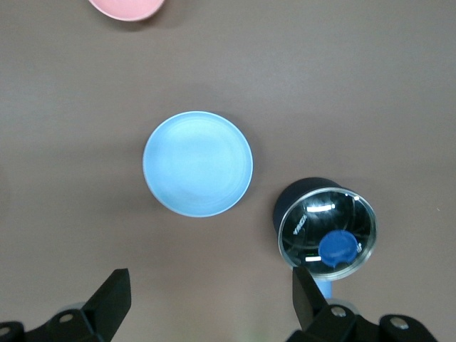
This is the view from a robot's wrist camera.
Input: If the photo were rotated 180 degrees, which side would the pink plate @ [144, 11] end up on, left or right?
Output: Right
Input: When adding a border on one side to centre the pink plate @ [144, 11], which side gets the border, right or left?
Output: Left
